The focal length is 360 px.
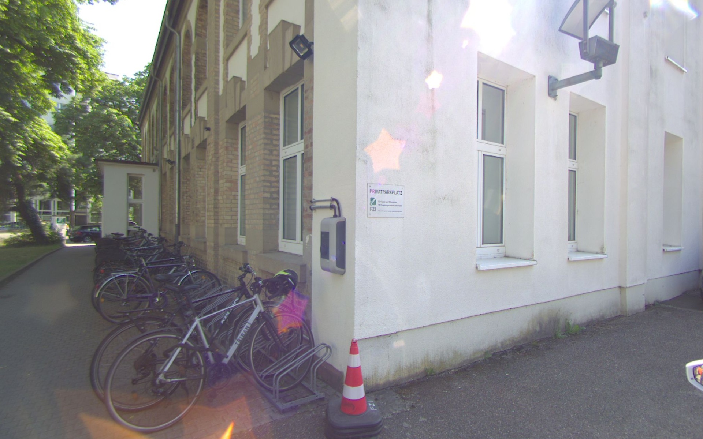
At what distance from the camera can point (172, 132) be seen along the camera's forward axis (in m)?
11.3

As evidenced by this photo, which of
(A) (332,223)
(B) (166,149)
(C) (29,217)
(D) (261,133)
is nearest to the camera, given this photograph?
(A) (332,223)

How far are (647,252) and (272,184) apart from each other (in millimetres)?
7055

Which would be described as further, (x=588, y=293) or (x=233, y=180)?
(x=233, y=180)

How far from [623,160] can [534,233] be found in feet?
9.10

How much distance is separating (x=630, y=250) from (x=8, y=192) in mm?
26510

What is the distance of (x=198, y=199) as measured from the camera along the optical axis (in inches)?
370

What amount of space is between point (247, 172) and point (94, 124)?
3096 centimetres

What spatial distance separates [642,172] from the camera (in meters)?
6.48

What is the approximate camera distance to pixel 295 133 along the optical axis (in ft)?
15.7

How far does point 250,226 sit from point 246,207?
14.2 inches

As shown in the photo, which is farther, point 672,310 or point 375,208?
point 672,310

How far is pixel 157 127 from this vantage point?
49.9 ft

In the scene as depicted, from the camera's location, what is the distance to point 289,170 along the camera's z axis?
546 centimetres

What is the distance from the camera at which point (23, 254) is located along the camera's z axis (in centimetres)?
1357

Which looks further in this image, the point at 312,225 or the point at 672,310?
the point at 672,310

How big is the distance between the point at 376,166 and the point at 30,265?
13.5 m

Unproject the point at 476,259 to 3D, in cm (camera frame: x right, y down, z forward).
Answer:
(152, 45, 448)

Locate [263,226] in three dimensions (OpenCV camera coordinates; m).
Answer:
(-1.33, 0.06, 5.26)

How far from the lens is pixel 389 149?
3.23 metres

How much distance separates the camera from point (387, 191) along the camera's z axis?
3.23m

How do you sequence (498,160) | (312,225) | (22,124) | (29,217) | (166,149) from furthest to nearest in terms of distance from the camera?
(29,217) → (22,124) → (166,149) → (498,160) → (312,225)

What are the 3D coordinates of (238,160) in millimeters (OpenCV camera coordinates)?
(-2240, -1155, 7004)
